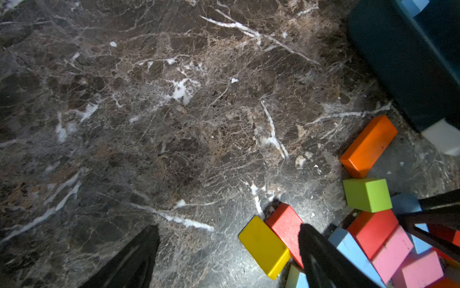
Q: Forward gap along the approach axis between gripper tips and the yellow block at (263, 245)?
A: 1.3 inches
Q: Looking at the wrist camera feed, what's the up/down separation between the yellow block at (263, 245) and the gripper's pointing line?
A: 2.6 inches down
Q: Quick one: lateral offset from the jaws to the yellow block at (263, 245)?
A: 1.4 inches right
